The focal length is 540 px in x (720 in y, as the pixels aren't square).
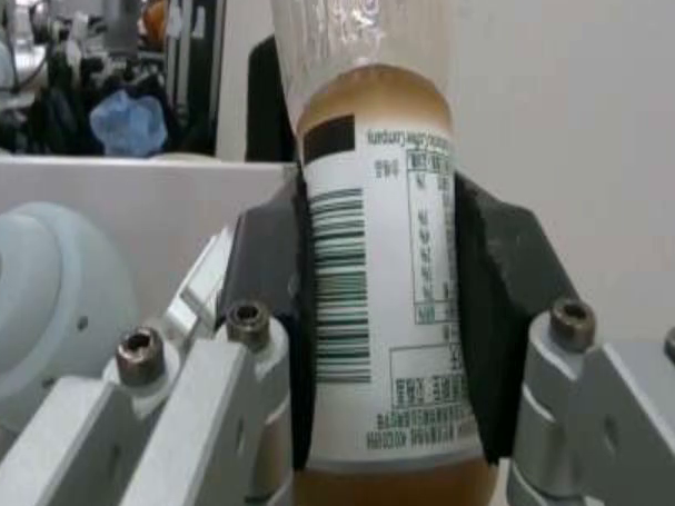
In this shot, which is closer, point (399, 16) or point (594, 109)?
point (399, 16)

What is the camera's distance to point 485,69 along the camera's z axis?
2.701 ft

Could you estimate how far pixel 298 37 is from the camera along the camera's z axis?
0.127 metres

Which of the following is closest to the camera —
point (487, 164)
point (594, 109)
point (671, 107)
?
point (671, 107)

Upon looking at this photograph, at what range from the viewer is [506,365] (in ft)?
0.311

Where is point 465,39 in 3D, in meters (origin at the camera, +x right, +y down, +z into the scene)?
(0.204, -0.256, 0.854)

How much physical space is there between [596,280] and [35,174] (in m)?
0.788

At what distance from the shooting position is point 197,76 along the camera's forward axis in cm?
252.7

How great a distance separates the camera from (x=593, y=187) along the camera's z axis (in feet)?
2.194

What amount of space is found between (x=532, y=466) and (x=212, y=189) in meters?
0.892

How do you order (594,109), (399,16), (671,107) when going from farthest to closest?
1. (594,109)
2. (671,107)
3. (399,16)

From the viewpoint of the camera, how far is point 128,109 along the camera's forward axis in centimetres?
196.8

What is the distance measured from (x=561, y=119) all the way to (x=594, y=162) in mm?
67

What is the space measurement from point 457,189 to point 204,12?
257.5 cm

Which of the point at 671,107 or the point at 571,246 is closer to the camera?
the point at 671,107

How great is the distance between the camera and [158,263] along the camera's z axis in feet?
3.053

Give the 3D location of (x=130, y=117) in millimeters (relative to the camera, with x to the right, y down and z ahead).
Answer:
(-762, -377, 1969)

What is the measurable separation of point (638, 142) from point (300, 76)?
604 mm

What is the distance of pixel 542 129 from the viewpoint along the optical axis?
2.401ft

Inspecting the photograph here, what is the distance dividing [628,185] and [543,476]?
24.47 inches

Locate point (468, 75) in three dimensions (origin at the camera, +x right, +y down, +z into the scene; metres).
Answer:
(0.209, -0.213, 0.856)

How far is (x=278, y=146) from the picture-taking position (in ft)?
4.602
